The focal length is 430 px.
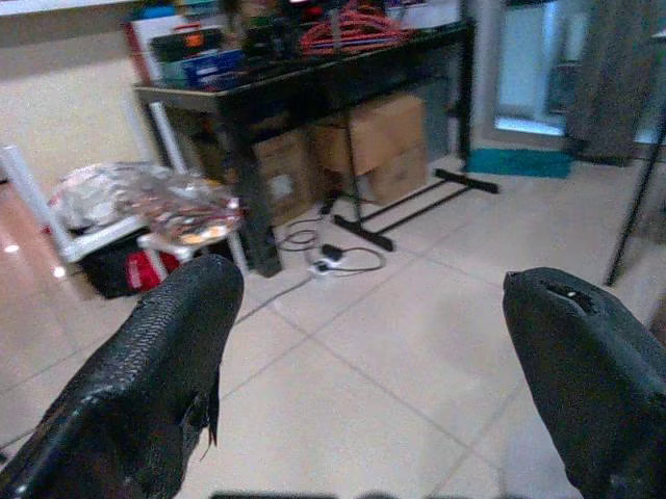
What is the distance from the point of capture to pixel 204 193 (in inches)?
52.35

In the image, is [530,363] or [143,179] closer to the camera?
[530,363]

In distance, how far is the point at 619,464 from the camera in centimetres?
6.4

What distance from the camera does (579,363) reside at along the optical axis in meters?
0.072

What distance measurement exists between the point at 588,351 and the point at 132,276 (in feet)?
5.364

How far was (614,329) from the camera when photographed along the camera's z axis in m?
0.070

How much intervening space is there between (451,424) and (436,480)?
13.7 cm

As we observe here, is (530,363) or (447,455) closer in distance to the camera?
(530,363)

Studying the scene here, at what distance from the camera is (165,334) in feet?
0.218

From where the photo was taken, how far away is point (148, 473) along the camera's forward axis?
0.064 m

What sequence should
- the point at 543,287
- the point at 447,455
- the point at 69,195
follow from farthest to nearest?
the point at 69,195
the point at 447,455
the point at 543,287

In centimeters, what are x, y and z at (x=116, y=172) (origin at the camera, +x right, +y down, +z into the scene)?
(-77.4, -26.4, 146.9)

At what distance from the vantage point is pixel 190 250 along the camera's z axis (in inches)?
53.89

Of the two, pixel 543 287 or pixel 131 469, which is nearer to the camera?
pixel 131 469

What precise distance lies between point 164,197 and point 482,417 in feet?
3.499

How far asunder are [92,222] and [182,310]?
1678 millimetres

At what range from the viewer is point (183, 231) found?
134.7 cm

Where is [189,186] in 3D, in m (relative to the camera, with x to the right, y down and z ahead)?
(-0.444, -0.183, 1.264)

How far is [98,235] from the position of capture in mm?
1486

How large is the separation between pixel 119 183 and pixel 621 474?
1671 mm

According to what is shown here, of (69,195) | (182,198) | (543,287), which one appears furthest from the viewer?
(69,195)

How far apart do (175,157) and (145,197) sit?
0.282 m

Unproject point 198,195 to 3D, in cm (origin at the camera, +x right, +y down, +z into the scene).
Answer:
(-43.4, -16.1, 131.0)
